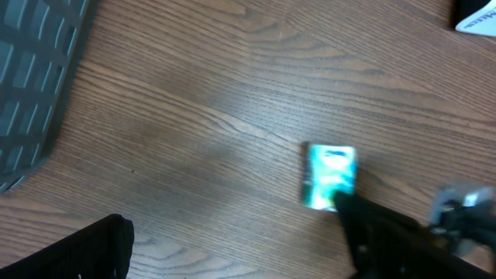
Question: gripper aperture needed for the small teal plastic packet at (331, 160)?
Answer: Roughly 5.6 cm.

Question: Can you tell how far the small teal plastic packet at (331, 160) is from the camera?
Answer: The small teal plastic packet at (331, 160) sits about 29.0 cm away.

